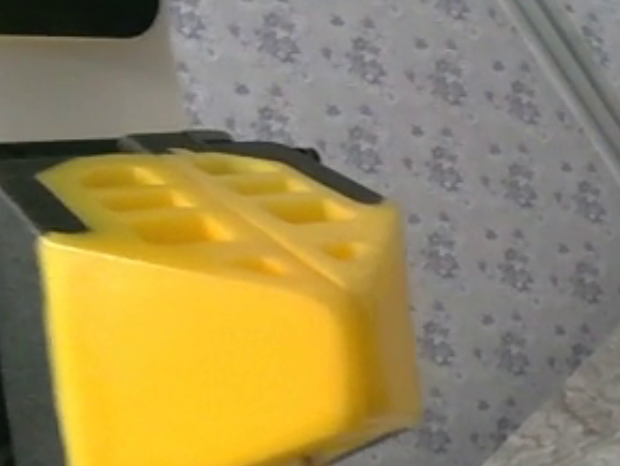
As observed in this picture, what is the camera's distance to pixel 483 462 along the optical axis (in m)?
0.756

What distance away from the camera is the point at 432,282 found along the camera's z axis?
82.6 centimetres

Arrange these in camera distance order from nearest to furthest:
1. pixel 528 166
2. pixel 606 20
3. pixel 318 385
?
pixel 318 385
pixel 606 20
pixel 528 166

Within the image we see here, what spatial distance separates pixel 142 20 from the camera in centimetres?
16.1

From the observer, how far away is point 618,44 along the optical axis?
80.1 cm

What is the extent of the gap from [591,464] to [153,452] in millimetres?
616

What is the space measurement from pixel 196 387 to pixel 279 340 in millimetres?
11

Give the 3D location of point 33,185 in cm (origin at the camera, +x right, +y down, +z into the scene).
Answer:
(-3.7, -0.6, 12.1)

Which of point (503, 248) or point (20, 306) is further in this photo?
point (503, 248)

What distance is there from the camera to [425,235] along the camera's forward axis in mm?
827

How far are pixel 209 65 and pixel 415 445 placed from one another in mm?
410

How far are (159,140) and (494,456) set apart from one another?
0.670m

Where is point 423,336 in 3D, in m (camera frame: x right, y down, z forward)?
(0.113, 0.102, 0.822)

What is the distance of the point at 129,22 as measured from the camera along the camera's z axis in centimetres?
16.0

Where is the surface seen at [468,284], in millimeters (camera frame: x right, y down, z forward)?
(161, 52, 836)

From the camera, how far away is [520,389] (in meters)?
0.847

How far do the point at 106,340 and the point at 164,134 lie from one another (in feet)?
0.242

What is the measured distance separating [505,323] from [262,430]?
78.8cm

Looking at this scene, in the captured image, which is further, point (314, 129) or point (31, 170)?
point (314, 129)

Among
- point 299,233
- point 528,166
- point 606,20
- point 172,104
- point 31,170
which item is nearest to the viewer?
point 299,233

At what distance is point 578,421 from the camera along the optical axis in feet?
2.317

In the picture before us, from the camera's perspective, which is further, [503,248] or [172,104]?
[503,248]

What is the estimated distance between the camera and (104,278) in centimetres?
9.5
